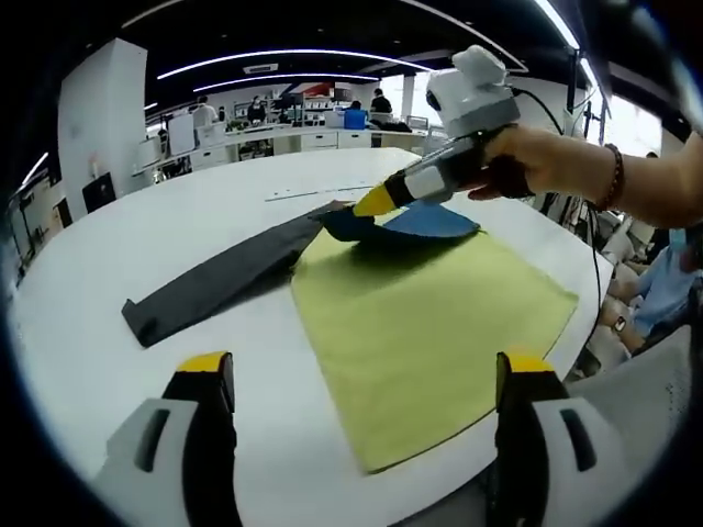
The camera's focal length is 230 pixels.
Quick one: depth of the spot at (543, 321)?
8.8 inches
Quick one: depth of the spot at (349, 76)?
215.5 inches
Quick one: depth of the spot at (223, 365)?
3.3 inches
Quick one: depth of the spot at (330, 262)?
11.9 inches
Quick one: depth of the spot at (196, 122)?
109.6 inches
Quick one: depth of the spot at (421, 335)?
8.5 inches
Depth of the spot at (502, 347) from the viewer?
7.8 inches
